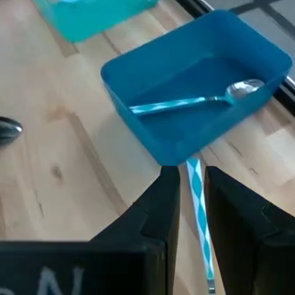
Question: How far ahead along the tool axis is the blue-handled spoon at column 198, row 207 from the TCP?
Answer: It's 5.7 in.

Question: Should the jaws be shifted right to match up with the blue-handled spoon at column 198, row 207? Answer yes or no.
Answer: yes

